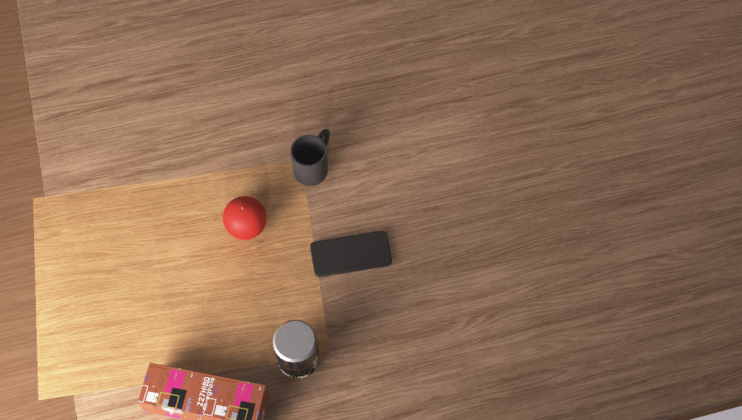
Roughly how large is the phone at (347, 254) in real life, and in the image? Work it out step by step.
Physical size ≈ 14.1 cm
Endpoints: (313, 260), (389, 247)
Apparent size = √((389 - 313)² + (260 - 247)²) = 77 px
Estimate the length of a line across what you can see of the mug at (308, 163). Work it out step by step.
Physical size ≈ 9.4 cm
Endpoints: (308, 184), (310, 135)
Apparent size = √((310 - 308)² + (184 - 135)²) = 49 px
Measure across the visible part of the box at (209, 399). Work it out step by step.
Physical size ≈ 20.8 cm
Endpoints: (143, 386), (265, 410)
Apparent size = √((265 - 143)² + (410 - 386)²) = 124 px
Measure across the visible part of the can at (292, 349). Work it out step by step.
Physical size ≈ 6.9 cm
Endpoints: (275, 353), (316, 345)
Apparent size = √((316 - 275)² + (353 - 345)²) = 42 px
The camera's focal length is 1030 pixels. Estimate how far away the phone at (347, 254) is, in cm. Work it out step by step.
Distance = focal length · physical size / apparent size = 1030 · 14.1 / 77 = 188.6 cm
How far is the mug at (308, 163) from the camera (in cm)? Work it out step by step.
Distance = focal length · physical size / apparent size = 1030 · 9.4 / 49 = 197.6 cm
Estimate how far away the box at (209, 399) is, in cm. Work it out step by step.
Distance = focal length · physical size / apparent size = 1030 · 20.8 / 124 = 172.8 cm
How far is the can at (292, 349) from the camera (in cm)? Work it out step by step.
Distance = focal length · physical size / apparent size = 1030 · 6.9 / 42 = 169.2 cm
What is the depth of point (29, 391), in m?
2.684
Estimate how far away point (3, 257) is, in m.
2.841
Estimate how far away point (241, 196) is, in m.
1.880
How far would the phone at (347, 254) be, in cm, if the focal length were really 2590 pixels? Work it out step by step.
Distance = focal length · physical size / apparent size = 2590 · 14.1 / 77 = 474.3 cm
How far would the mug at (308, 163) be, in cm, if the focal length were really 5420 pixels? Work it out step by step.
Distance = focal length · physical size / apparent size = 5420 · 9.4 / 49 = 1039.8 cm
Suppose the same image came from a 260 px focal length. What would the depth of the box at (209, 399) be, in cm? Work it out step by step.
Distance = focal length · physical size / apparent size = 260 · 20.8 / 124 = 43.6 cm
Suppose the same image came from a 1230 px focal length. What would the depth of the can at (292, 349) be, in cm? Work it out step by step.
Distance = focal length · physical size / apparent size = 1230 · 6.9 / 42 = 202.1 cm
